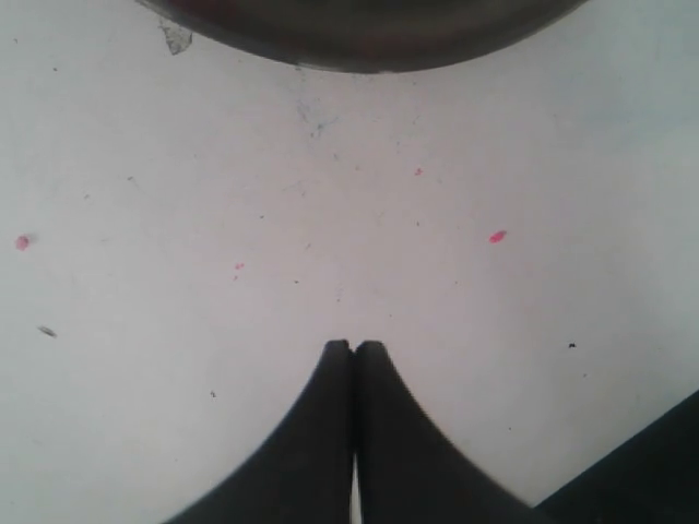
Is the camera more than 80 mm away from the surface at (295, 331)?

Yes.

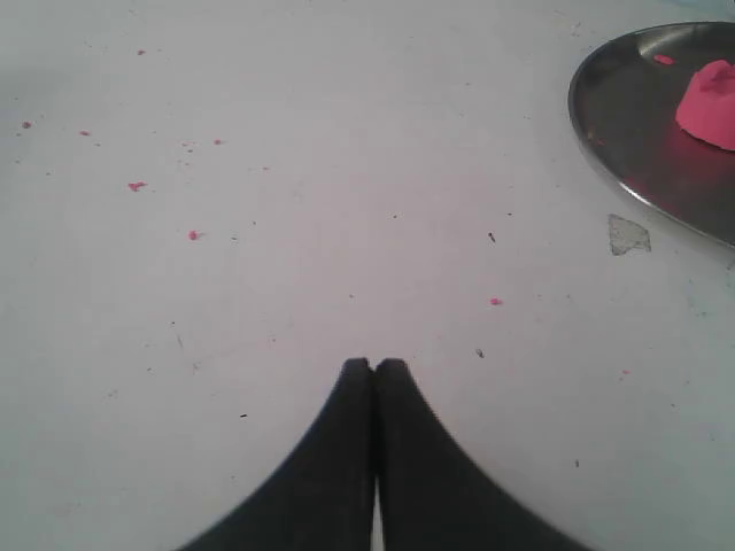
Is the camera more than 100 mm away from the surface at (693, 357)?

Yes.

